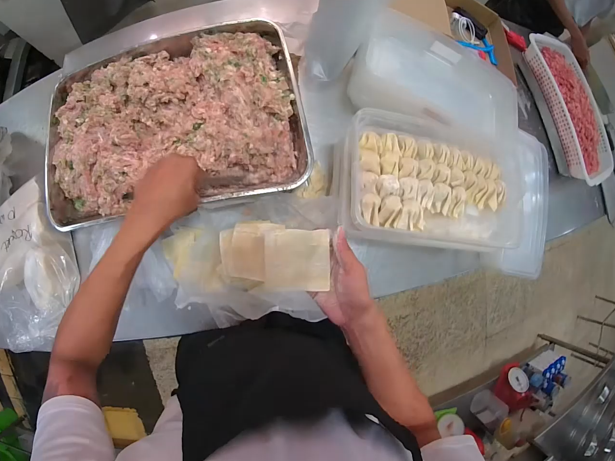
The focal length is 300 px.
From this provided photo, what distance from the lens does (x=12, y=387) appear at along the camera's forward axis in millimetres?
1113

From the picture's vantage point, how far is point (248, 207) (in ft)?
1.583

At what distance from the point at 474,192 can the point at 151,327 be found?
0.627m

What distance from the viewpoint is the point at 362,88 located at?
46.7 cm

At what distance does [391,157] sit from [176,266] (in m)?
0.389

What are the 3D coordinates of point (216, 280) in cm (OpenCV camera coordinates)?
(-15.5, 8.7, 48.7)

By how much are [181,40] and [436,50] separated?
1.595 feet

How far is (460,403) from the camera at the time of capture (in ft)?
4.699

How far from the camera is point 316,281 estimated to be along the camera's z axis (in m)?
0.391

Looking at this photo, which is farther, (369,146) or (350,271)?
(369,146)

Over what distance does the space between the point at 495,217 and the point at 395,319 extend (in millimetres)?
1181

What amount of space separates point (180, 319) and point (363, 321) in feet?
1.089

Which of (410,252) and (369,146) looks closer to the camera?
(369,146)

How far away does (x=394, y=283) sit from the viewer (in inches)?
22.26

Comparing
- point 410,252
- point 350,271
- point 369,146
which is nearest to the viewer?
point 350,271

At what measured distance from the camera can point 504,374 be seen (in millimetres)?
1365

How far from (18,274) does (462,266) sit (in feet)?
3.036

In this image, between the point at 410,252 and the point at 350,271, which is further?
the point at 410,252

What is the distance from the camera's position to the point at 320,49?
0.444 m

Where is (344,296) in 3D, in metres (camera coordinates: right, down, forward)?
(0.046, 0.079, 0.351)

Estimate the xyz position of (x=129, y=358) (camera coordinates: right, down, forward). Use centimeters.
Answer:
(-90.8, 67.9, 123.4)

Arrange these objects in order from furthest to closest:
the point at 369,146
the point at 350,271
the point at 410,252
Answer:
the point at 410,252, the point at 369,146, the point at 350,271

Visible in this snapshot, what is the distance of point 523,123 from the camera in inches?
25.19
